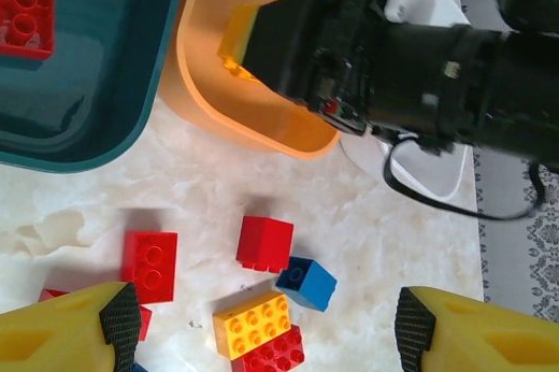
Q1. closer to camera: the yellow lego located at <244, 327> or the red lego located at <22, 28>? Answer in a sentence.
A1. Depth-wise, of the yellow lego located at <244, 327> and the red lego located at <22, 28>, the nearer is the red lego.

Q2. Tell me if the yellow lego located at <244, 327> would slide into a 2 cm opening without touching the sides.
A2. no

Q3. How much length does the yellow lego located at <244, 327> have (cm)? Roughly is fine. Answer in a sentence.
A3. Judging from the image, the yellow lego located at <244, 327> is about 7 cm long.

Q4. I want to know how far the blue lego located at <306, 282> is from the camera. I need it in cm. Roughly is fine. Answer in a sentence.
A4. The camera is separated from the blue lego located at <306, 282> by 37 cm.

